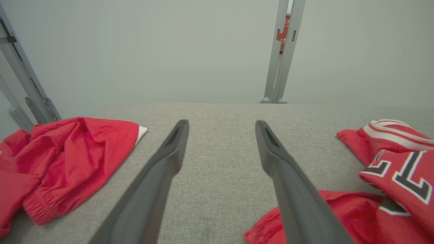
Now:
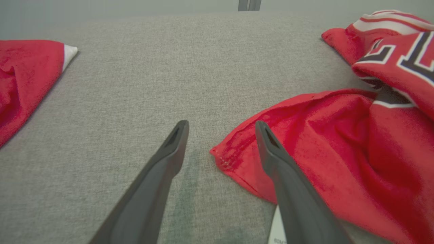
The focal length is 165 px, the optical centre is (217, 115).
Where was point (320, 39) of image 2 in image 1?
[336, 137]
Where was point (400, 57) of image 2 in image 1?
[395, 172]
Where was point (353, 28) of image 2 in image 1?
[363, 131]
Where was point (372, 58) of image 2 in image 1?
[373, 170]
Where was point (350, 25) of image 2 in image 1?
[361, 128]
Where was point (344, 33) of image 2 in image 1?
[356, 135]
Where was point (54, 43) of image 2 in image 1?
[132, 124]
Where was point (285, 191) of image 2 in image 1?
on the gripper
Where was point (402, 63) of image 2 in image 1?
[396, 178]
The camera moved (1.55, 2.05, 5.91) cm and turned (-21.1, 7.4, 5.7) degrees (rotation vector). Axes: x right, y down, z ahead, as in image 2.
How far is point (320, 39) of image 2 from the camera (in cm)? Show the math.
In image 1: (336, 137)
Lens distortion: small
Without the rotation = (336, 137) rotated by (21.1, -7.4, -5.7) degrees = (308, 66)
Disparity in y = 66 - 39 = 27 px
Pixels from centre = 66 - 115 = -49 px
Depth = (focal length * move down - pixels from centre * move ahead) / disparity = (165 * 2.05 - (-49) * 5.91) / 27 = (338.25 - (-289.59)) / 27 = 627.84 / 27 = 23.3 cm
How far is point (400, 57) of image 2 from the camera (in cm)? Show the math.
In image 1: (395, 172)
Lens distortion: too large to triangulate
Estimated depth: about 10.7 cm
